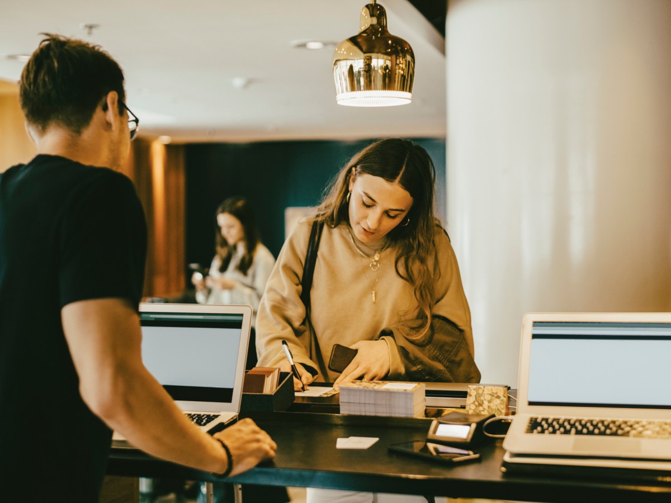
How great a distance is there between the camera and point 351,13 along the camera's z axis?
13.6ft

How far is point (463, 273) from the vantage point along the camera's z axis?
381cm

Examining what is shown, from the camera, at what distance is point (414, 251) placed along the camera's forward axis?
2180 mm

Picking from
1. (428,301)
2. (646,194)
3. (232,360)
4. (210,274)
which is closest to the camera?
(232,360)

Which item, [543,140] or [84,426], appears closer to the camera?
[84,426]

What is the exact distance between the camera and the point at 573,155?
134 inches

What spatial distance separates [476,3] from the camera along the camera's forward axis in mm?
3711

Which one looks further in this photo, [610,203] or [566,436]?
[610,203]

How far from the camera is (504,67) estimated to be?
357 centimetres

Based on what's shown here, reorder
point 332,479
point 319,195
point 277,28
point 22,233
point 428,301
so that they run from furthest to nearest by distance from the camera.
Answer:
point 319,195, point 277,28, point 428,301, point 332,479, point 22,233

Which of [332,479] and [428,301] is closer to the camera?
[332,479]

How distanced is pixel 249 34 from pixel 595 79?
235 centimetres

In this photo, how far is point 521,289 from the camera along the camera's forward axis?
354 centimetres

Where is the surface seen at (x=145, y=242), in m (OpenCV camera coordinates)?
(-0.31, -0.01, 1.13)

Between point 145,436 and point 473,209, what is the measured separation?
287 cm

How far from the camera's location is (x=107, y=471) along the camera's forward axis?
4.72 ft

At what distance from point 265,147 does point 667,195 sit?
811 cm

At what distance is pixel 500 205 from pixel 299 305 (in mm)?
1770

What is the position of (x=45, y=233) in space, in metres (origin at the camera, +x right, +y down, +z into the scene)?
(-0.44, -0.03, 1.06)

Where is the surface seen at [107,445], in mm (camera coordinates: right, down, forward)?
(-382, 325, 1172)

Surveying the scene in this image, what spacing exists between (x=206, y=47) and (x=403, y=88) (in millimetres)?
3499

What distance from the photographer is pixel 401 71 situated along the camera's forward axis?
1894mm

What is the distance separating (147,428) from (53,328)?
0.69ft
